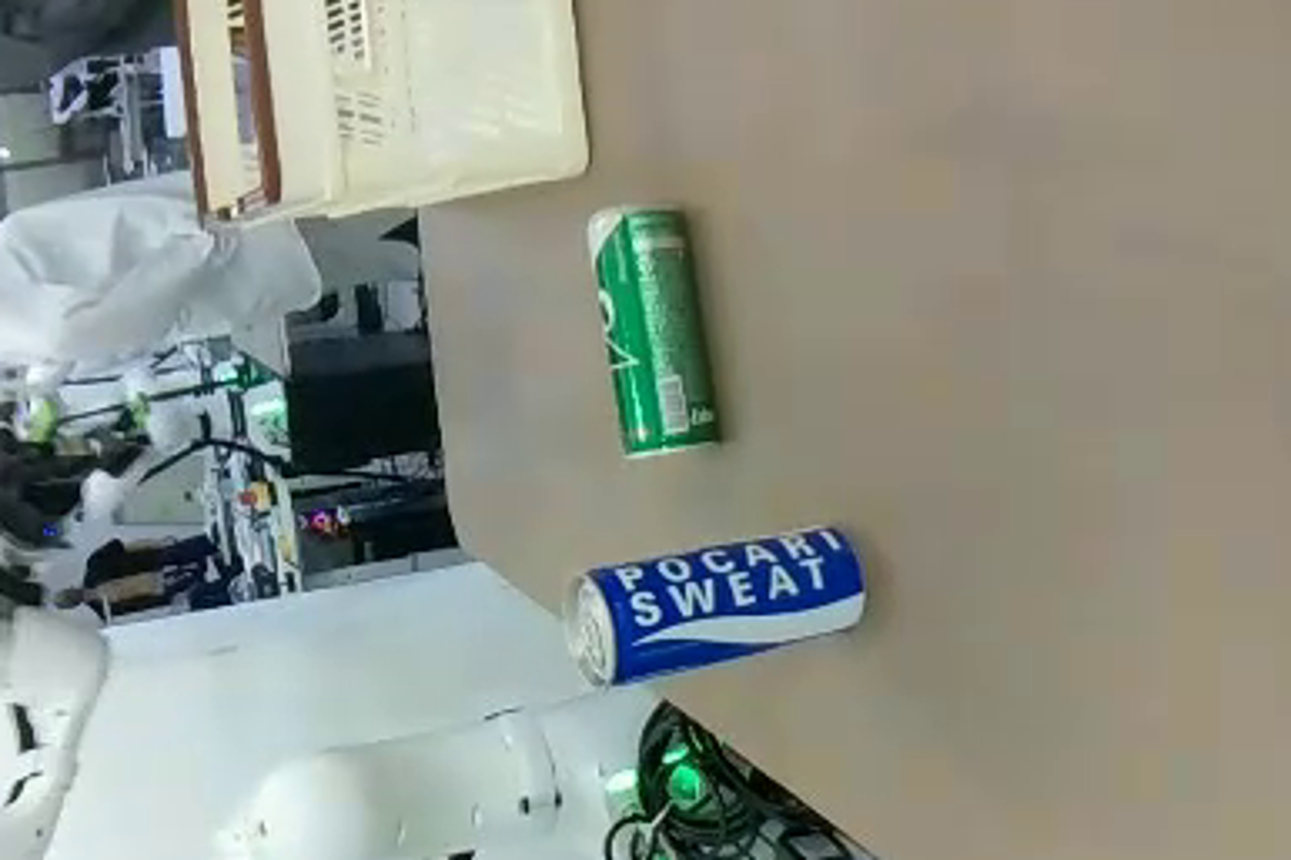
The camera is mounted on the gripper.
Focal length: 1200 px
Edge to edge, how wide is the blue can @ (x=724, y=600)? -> 5.1 cm
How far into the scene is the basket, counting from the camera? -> 64.5 cm
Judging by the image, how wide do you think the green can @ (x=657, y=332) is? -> 5.6 cm
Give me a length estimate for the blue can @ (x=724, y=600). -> 13.8 cm
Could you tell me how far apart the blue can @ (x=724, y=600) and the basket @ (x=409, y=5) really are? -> 40.6 cm
